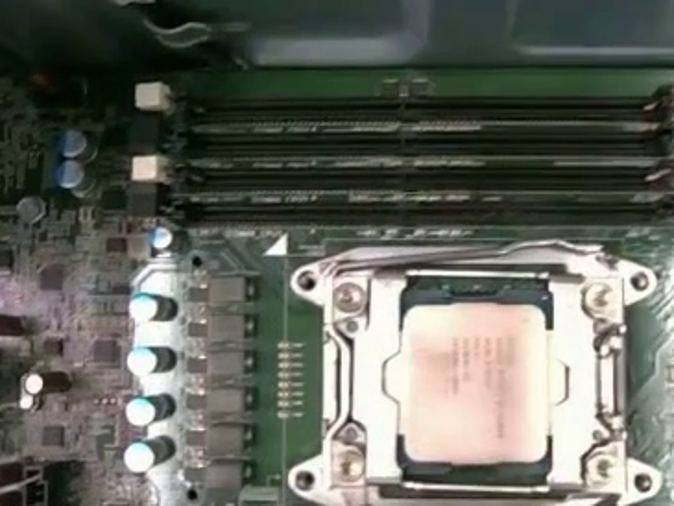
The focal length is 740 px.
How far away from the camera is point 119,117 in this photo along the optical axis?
22.4cm

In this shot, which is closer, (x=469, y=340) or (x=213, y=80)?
(x=469, y=340)

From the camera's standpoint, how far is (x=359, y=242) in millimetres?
211

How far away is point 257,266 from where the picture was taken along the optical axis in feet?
0.700

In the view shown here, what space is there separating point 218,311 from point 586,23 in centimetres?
12.5

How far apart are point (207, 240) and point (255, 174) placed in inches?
0.93

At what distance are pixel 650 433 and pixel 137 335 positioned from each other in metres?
0.147

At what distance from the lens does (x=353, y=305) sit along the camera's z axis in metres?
0.203

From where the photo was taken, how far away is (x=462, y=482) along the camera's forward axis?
0.196 m

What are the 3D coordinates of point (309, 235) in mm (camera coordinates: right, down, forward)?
(-8, -5, 213)

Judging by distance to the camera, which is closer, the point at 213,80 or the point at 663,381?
the point at 663,381

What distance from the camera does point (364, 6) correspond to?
7.42 inches

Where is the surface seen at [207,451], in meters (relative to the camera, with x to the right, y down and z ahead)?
(-0.036, 0.055, 0.205)

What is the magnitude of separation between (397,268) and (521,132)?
2.09 inches

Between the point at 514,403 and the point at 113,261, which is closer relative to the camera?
the point at 514,403

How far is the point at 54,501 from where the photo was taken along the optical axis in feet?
0.673

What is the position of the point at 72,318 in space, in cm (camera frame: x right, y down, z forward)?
(-7.6, 1.9, 21.7)

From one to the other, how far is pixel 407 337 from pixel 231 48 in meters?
0.096

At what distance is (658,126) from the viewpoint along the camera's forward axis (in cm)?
20.2

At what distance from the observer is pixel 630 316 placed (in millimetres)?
200

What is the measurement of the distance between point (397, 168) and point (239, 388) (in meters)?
0.076
